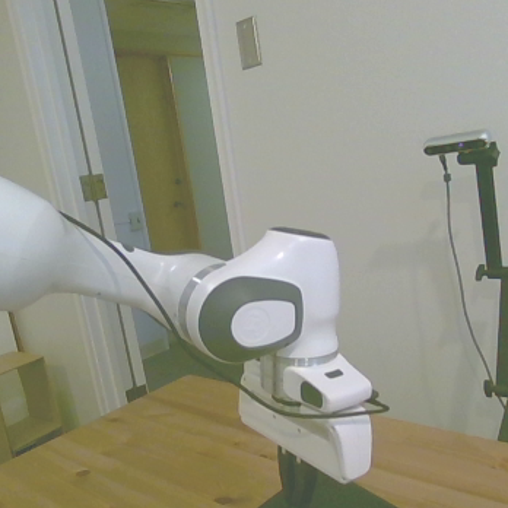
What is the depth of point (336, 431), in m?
0.573
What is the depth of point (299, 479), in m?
0.658
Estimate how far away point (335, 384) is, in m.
0.584
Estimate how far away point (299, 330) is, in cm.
56.7
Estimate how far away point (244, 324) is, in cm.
53.1
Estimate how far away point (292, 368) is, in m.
0.598
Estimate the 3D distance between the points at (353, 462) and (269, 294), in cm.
19.4
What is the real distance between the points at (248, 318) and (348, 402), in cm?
13.6
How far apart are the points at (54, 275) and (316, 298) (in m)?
0.250
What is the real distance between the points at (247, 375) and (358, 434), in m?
0.174
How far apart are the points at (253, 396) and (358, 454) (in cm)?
16.8
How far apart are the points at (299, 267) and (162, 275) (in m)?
0.150
